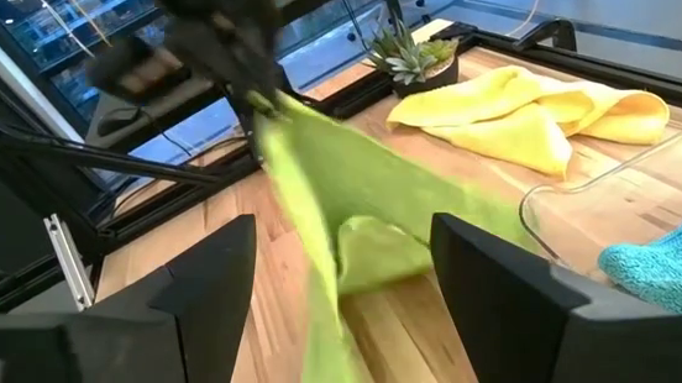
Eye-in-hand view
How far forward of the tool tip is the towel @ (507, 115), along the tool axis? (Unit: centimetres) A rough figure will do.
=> 37 centimetres
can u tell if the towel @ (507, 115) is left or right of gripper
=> Right
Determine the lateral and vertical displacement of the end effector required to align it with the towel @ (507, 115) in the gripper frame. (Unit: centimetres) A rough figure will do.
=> Right by 22 centimetres / down by 6 centimetres
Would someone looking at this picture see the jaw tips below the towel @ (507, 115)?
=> Yes
